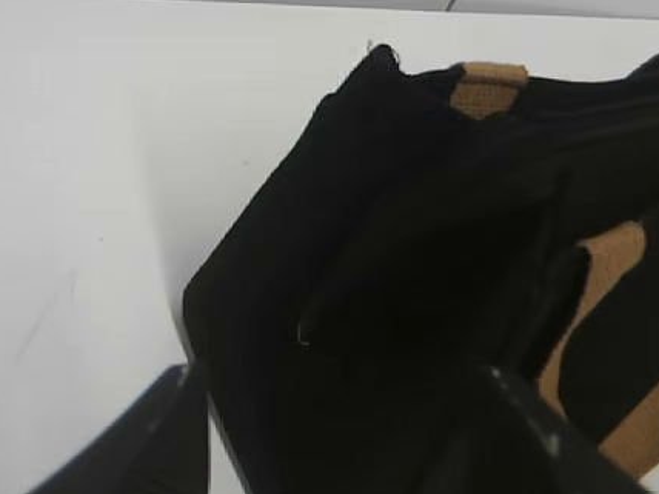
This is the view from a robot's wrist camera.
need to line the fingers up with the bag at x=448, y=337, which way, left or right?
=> Right
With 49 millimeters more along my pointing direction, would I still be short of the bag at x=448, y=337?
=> Yes
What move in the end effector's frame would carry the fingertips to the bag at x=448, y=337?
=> 34 millimeters to the right, 42 millimeters down, 98 millimeters forward
